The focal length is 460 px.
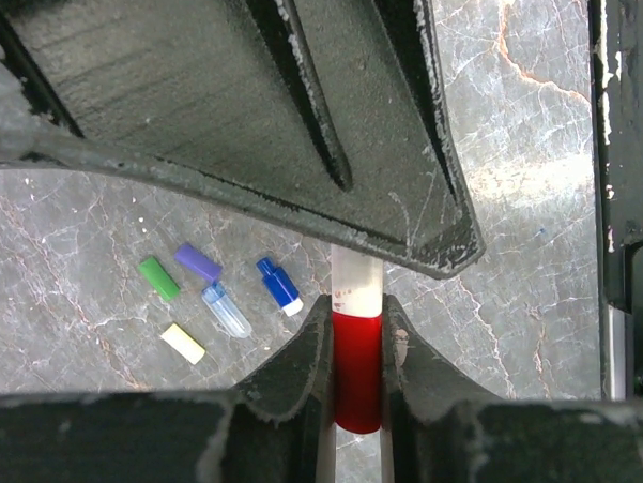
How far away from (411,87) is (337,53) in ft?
0.05

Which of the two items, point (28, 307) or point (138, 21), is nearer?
point (138, 21)

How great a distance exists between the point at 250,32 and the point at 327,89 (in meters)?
0.01

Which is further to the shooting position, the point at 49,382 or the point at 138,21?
the point at 49,382

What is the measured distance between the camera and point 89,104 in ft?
0.22

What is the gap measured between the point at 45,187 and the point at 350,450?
11.11 inches

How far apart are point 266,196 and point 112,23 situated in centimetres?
3.3

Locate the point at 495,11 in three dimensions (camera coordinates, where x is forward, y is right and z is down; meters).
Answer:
(0.251, 0.098, -0.129)

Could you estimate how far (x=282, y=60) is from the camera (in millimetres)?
76

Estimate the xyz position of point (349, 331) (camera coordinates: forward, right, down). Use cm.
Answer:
(10.9, 0.7, 2.1)

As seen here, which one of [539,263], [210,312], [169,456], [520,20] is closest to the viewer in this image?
[169,456]

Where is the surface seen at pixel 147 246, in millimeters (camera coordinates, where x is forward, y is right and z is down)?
(323, -116, 4)

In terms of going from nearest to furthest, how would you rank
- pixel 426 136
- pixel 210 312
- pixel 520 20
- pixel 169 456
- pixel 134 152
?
pixel 169 456 → pixel 134 152 → pixel 426 136 → pixel 520 20 → pixel 210 312

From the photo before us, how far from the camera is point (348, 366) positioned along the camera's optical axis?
111 millimetres

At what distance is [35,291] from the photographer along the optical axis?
0.34m

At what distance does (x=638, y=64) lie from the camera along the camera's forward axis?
24.7cm

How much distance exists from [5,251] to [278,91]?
1.098ft

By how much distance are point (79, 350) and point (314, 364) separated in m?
0.32

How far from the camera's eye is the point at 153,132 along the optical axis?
0.07 meters

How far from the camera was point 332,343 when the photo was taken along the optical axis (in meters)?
0.10

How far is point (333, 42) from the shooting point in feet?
0.26

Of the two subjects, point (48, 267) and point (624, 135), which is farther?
point (48, 267)

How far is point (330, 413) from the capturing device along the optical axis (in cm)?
9.5
